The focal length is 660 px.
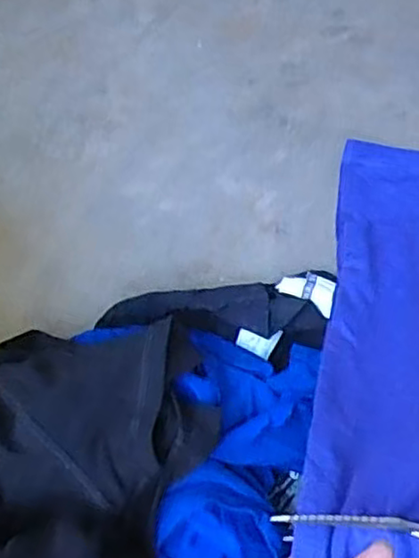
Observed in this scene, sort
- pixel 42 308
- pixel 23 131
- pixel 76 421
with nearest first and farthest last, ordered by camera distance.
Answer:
pixel 76 421, pixel 42 308, pixel 23 131

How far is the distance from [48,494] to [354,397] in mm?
183

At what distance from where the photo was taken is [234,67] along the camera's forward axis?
63.8 cm

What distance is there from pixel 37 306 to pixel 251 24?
353 mm

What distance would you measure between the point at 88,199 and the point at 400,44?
0.348 metres

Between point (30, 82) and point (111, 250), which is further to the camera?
point (30, 82)

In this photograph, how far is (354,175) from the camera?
0.559 meters

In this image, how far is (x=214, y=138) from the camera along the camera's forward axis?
1.976ft

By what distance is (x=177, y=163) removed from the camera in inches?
23.37

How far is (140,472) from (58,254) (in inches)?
8.79

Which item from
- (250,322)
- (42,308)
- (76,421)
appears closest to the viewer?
(76,421)

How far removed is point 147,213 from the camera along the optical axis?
1.874ft

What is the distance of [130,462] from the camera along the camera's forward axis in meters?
0.400

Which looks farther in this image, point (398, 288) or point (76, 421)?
point (398, 288)

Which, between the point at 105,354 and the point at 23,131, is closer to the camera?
the point at 105,354

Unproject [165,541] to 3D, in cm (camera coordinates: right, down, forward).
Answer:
(-2.4, 15.4, 41.6)

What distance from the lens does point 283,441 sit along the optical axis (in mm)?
438

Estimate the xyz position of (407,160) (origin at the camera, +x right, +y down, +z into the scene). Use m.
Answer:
(0.176, -0.105, 0.565)

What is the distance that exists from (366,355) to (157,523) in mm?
166

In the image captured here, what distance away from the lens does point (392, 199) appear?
551mm

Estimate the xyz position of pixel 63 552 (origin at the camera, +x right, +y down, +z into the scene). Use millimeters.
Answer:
(-74, 141, 373)

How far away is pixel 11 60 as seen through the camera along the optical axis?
652 millimetres

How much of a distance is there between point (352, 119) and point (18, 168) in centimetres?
30.4
